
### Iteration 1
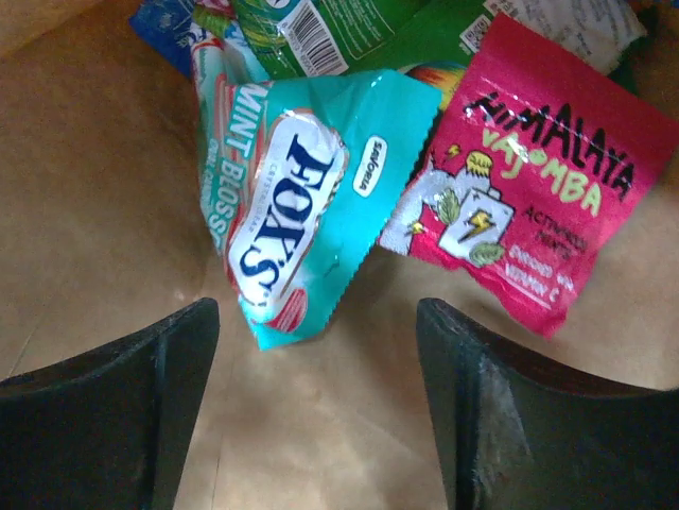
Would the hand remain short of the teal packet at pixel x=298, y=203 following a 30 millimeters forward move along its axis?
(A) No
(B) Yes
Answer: B
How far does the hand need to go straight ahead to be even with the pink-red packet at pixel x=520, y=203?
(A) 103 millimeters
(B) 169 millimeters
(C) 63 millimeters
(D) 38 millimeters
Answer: D
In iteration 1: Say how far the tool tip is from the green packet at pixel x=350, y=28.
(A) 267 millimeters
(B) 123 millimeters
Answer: B

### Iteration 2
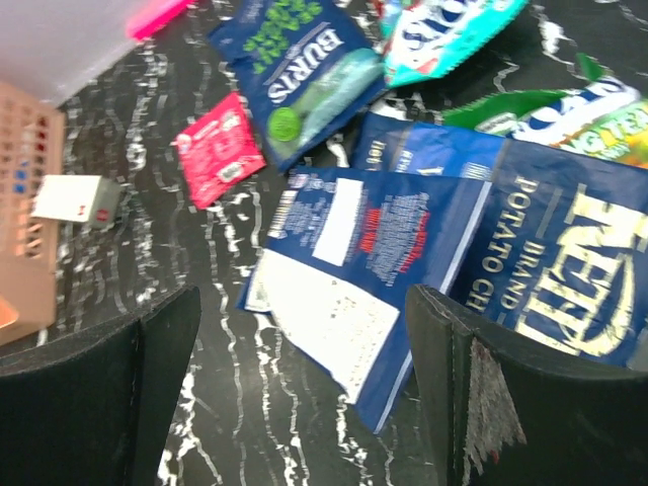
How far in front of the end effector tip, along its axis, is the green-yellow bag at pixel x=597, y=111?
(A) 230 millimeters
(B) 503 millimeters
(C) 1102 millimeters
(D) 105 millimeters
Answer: D
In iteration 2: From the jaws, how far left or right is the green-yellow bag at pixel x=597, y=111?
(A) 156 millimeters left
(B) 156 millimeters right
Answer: B
